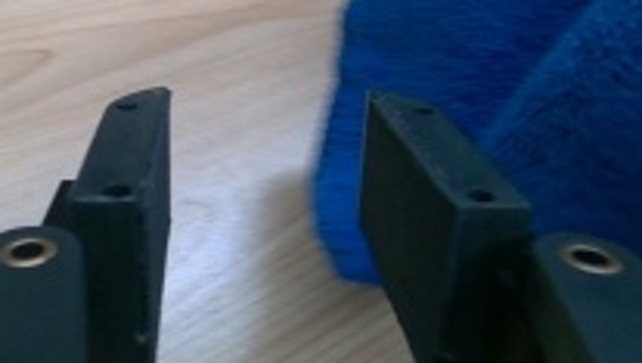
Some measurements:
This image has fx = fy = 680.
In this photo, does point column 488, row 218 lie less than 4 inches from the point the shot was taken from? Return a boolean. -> True
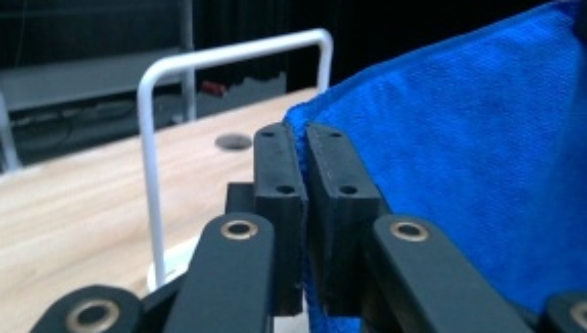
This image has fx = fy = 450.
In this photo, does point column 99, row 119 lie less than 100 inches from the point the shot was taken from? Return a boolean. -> True
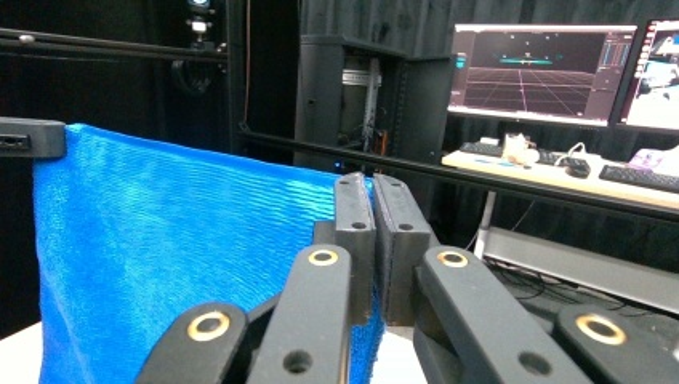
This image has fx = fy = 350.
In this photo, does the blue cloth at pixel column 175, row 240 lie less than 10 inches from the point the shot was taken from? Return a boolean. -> True
